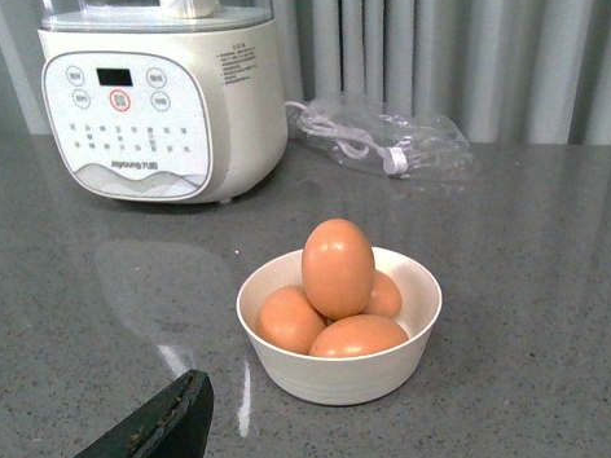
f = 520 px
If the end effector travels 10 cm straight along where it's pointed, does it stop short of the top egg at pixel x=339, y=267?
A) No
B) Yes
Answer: B)
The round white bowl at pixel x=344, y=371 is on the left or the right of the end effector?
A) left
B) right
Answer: A)
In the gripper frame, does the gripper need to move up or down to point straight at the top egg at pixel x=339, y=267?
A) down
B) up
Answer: A)
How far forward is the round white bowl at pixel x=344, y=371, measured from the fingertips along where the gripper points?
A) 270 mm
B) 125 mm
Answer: B)
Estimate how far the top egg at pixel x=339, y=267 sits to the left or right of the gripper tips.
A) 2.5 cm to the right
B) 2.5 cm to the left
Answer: B)
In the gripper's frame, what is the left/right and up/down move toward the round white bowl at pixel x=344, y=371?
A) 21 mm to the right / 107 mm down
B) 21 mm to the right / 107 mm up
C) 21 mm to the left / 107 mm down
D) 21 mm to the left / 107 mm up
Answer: C)
